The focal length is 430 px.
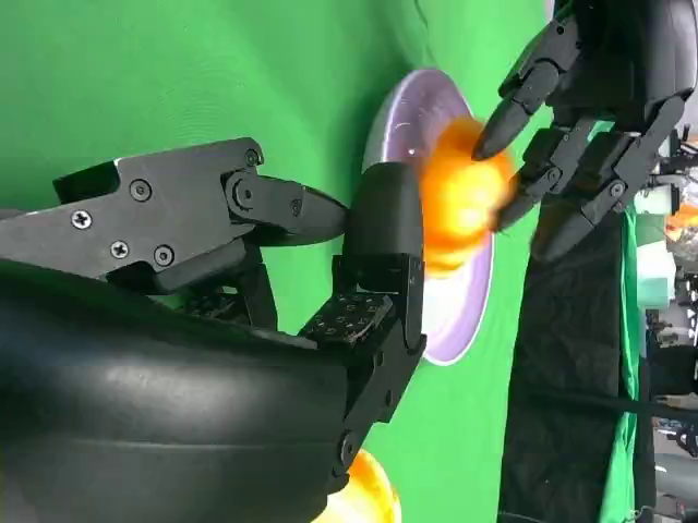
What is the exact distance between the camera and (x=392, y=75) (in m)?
0.292

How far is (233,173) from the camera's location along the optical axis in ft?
0.306

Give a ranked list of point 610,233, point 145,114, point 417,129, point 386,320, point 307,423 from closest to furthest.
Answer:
point 307,423 → point 386,320 → point 145,114 → point 417,129 → point 610,233

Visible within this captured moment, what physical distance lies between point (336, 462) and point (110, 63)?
0.141 meters

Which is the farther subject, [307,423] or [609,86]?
[609,86]

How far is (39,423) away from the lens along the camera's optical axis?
44mm

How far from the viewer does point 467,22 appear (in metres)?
0.393

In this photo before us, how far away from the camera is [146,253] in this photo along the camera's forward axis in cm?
7.6

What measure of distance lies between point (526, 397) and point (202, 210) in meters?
1.099

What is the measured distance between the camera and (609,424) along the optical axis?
0.957 meters

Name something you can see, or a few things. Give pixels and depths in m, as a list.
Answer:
- bread (458, 196): 0.240 m

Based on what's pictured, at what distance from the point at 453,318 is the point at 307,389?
0.874 ft

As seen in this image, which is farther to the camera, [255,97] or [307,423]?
[255,97]

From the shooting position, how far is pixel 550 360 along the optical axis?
1032 millimetres

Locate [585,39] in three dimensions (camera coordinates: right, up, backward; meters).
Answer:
(0.125, 0.120, -0.224)

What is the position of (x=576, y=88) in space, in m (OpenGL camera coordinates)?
(0.127, 0.099, -0.237)

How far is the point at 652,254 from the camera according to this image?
44.23 inches

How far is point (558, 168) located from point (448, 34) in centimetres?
18.5
